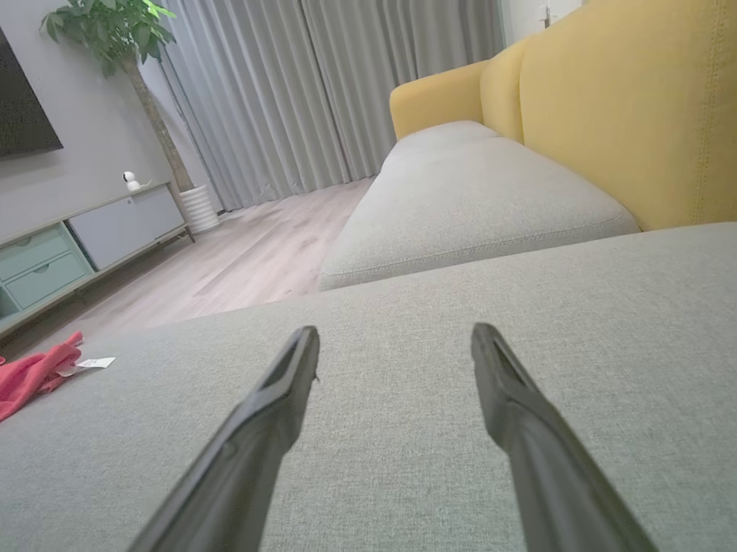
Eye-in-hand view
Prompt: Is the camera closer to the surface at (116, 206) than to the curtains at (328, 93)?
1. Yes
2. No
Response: 1. Yes

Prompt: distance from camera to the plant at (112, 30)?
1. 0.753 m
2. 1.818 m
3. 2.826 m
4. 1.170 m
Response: 3. 2.826 m

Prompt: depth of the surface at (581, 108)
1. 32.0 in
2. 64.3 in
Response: 1. 32.0 in

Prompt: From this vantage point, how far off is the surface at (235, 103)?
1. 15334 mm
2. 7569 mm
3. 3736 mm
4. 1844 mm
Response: 3. 3736 mm

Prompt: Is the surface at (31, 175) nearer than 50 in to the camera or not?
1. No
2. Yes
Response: 1. No

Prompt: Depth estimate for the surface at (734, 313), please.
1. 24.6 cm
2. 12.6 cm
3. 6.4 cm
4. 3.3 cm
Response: 1. 24.6 cm

